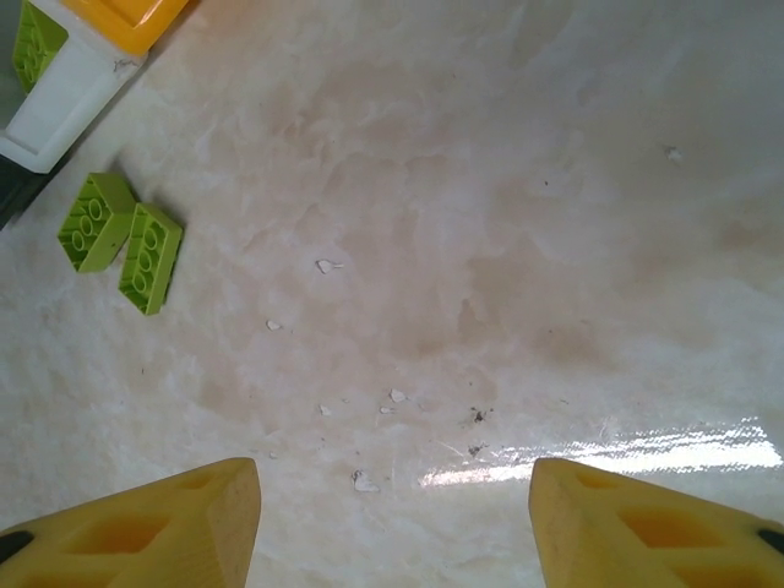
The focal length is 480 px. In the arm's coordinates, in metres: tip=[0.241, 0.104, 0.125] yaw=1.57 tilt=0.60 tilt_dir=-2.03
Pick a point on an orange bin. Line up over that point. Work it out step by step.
Orange bin: pixel (131, 23)
Spot straight below the gripper: (545, 338)
Error right in the image ≈ -0.188 m
Error up in the image ≈ 0.136 m
Image right, in the arm's axes = (cos(yaw), sin(yaw)) = (cos(1.57), sin(1.57)) = (0.001, 1.000)
Image up, in the arm's axes = (-sin(yaw), cos(yaw)) = (-1.000, 0.001)
Move = error right × image right + error up × image up = -0.188 × (0.001, 1.000) + 0.136 × (-1.000, 0.001) = (-0.136, -0.188) m
Goal = tip + move = (0.241, 0.104) + (-0.136, -0.188) = (0.105, -0.084) m
Distance to move = √((-0.136)² + (-0.188)²) = 0.232 m
Already lined up (within 0.02 m)? 0.232 ≥ 0.02, so no
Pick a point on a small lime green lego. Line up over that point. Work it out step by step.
Small lime green lego: pixel (42, 37)
Spot straight below the gripper: (545, 338)
Error right in the image ≈ -0.267 m
Error up in the image ≈ 0.142 m
Image right, in the arm's axes = (cos(yaw), sin(yaw)) = (cos(1.57), sin(1.57)) = (0.001, 1.000)
Image up, in the arm's axes = (-sin(yaw), cos(yaw)) = (-1.000, 0.001)
Move = error right × image right + error up × image up = -0.267 × (0.001, 1.000) + 0.142 × (-1.000, 0.001) = (-0.142, -0.267) m
Goal = tip + move = (0.241, 0.104) + (-0.142, -0.267) = (0.099, -0.163) m
Distance to move = √((-0.142)² + (-0.267)²) = 0.302 m
Already lined up (within 0.02 m)? 0.302 ≥ 0.02, so no
